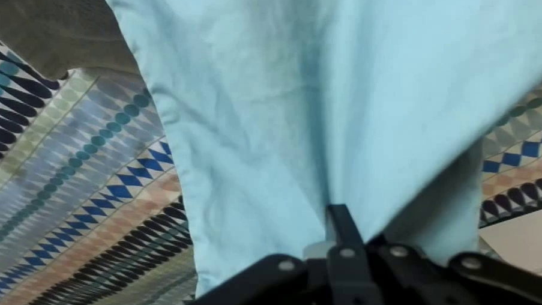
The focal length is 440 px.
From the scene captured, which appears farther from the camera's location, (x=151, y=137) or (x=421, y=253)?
(x=151, y=137)

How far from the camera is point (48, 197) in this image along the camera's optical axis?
0.625 metres

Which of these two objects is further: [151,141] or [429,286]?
[151,141]

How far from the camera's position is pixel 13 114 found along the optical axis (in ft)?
1.644

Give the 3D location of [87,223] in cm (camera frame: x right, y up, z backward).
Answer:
(-28.4, -11.0, -67.7)

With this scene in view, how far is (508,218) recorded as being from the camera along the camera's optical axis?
2.113 ft

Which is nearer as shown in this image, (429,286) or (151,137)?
(429,286)

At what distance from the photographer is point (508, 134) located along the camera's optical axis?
51.4 cm

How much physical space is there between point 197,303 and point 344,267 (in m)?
0.041

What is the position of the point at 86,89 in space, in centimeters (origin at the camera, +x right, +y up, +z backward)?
(-19.6, 6.7, -47.4)

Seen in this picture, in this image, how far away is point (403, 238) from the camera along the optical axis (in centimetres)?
14.4

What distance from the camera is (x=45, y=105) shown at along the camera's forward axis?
491 millimetres

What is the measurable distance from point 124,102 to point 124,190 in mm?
166

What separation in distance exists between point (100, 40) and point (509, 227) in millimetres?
616

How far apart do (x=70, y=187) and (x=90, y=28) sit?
316 millimetres

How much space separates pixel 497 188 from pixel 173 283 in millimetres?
580

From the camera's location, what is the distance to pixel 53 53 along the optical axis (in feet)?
1.285

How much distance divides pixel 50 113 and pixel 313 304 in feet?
1.537

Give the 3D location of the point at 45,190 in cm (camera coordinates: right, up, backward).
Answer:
(-31.2, -5.3, -61.0)

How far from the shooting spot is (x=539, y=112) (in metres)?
0.487

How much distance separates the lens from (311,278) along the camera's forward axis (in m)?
0.122

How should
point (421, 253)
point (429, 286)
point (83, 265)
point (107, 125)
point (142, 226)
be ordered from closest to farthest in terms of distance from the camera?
1. point (429, 286)
2. point (421, 253)
3. point (107, 125)
4. point (142, 226)
5. point (83, 265)

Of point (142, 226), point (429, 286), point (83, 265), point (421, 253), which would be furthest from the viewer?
point (83, 265)
